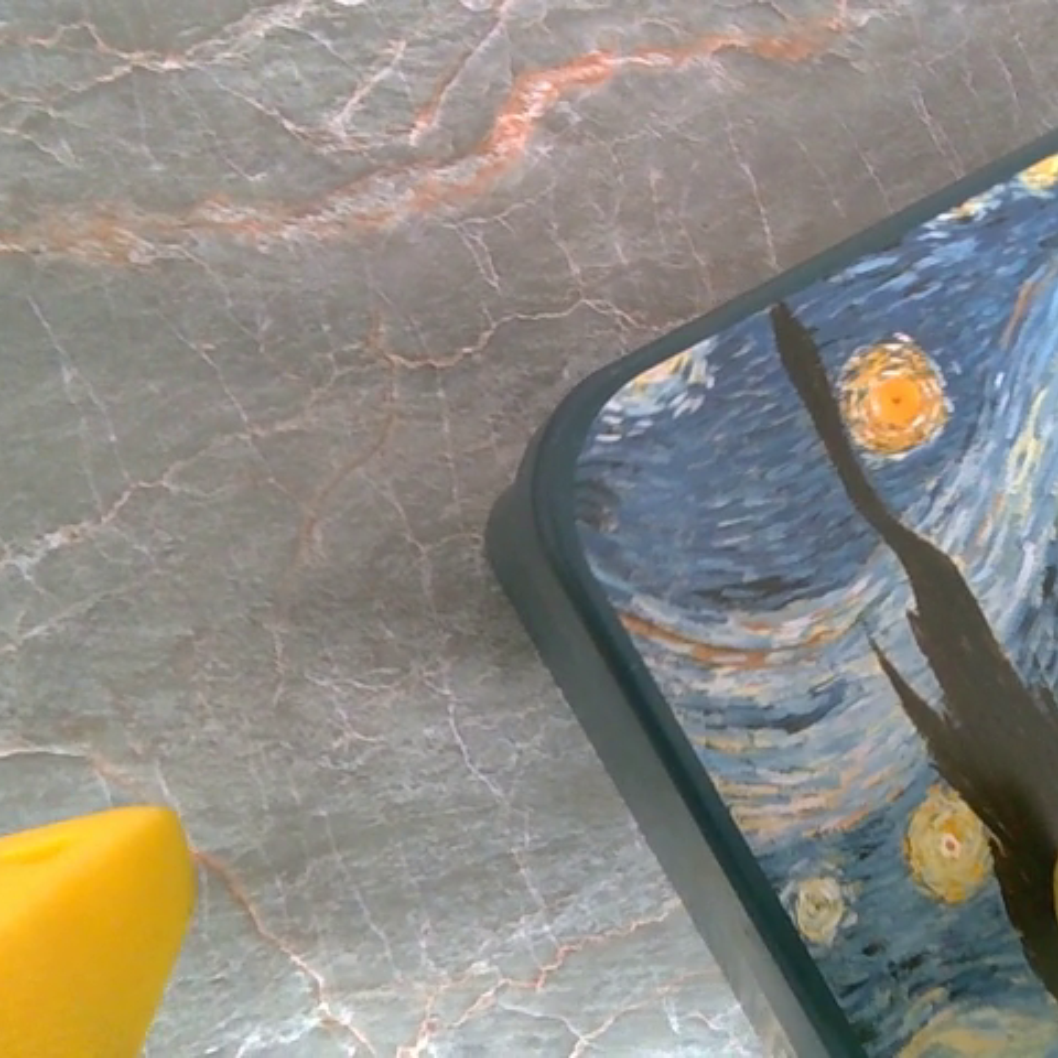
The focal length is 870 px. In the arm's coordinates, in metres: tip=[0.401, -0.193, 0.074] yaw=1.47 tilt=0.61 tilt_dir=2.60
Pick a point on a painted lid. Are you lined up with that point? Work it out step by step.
Painted lid: at (1019, 508)
Spot straight below the gripper: (525, 761)
Error right in the picture ≈ 0.044 m
Error up in the picture ≈ 0.037 m
Picture right, in the arm's axes = (cos(yaw), sin(yaw)) = (cos(1.47), sin(1.47)) = (0.101, 0.995)
Picture up, in the arm's axes = (-sin(yaw), cos(yaw)) = (-0.995, 0.101)
Move = error right · picture right + error up · picture up = 0.044 · (0.101, 0.995) + 0.037 · (-0.995, 0.101) = (-0.032, 0.048) m
Target = tip + move = (0.401, -0.193) + (-0.032, 0.048) = (0.369, -0.145) m
Distance to move = √((-0.032)² + 0.048²) = 0.058 m
Lined up (within 0.02 m)? 0.058 ≥ 0.02, so no
